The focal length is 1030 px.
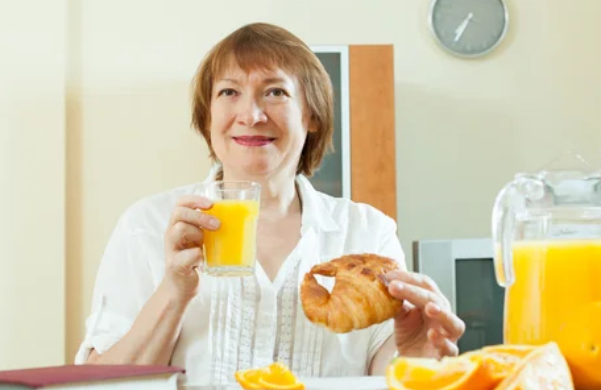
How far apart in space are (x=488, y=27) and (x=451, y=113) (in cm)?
36

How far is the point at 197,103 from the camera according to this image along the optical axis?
2372 millimetres

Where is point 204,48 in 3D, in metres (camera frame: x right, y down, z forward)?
(-0.36, -0.55, 3.85)

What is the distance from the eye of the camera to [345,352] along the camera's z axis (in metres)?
2.02

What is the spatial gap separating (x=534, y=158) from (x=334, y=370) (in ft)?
7.12

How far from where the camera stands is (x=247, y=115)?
2143 mm

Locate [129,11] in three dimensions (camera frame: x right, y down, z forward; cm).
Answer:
(-64, -69, 387)

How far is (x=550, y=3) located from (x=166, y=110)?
1.53 metres

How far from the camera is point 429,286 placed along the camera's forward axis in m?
1.48

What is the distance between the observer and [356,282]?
4.72 feet

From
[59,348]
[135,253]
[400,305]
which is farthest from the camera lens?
[59,348]

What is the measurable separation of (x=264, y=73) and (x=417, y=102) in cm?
180

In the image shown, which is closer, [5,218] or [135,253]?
[135,253]

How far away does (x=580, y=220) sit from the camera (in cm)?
118

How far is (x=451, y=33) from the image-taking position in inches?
154

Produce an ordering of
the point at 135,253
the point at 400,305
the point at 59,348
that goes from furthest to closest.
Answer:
the point at 59,348
the point at 135,253
the point at 400,305

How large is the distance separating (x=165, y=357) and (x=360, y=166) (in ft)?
5.66

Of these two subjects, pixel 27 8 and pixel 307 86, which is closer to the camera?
pixel 307 86

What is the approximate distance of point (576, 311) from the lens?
1061 mm

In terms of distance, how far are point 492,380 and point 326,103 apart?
152cm

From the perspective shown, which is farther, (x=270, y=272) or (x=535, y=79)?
(x=535, y=79)

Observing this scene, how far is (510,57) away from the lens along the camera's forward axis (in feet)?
13.0

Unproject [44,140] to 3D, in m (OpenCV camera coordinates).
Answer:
(-0.93, -0.20, 3.73)
